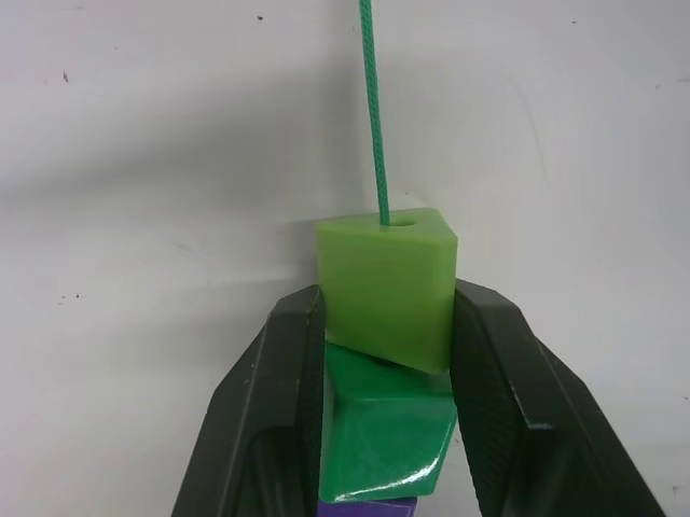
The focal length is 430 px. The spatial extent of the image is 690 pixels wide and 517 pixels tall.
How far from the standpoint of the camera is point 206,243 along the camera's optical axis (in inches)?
4.40

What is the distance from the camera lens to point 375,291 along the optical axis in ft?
0.289

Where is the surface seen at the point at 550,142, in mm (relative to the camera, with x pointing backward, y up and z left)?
(-102, 28, -50)

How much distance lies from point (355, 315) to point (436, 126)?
0.048 meters

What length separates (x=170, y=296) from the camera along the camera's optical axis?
0.382ft

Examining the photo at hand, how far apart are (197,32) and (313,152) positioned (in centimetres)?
3.7

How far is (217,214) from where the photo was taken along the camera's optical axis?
109mm

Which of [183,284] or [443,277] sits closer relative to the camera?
[443,277]

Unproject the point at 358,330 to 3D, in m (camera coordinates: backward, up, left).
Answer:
(-0.094, -0.016, -0.003)

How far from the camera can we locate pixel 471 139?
10.1 centimetres

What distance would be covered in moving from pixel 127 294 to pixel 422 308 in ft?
0.268

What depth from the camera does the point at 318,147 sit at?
0.102m

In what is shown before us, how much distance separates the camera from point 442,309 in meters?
0.084

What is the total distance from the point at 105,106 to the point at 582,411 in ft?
0.384

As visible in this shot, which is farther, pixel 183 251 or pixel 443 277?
pixel 183 251

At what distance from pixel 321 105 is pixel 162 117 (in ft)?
0.126

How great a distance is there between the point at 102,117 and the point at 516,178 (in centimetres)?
10.2

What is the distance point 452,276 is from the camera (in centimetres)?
8.3

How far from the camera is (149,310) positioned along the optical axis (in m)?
0.118

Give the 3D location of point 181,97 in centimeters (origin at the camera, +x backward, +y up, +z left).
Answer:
(-10.0, 3.8, 3.9)
